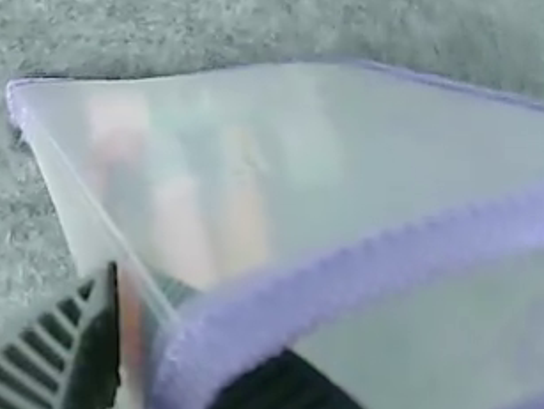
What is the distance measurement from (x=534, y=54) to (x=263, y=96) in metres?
0.127

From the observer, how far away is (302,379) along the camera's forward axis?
107 mm

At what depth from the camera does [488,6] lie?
0.331 meters

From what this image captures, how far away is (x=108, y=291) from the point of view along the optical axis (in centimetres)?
13.2

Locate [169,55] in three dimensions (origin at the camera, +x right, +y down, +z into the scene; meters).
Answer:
(-0.038, -0.056, 0.295)

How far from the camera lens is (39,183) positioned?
279 millimetres

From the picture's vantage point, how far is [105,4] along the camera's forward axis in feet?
0.951

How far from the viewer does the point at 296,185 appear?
260mm

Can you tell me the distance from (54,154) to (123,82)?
0.135 ft

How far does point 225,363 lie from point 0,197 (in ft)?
0.641

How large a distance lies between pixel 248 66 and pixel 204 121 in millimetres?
47

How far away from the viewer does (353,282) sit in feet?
0.358

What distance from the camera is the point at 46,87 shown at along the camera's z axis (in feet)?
0.910

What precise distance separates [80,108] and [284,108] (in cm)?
7.0

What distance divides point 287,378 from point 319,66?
217 millimetres

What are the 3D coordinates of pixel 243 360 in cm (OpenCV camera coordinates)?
(-0.4, 2.0, 10.4)

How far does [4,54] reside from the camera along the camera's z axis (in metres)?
0.279

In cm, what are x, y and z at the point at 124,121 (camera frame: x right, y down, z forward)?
(-4.9, -2.8, 26.5)
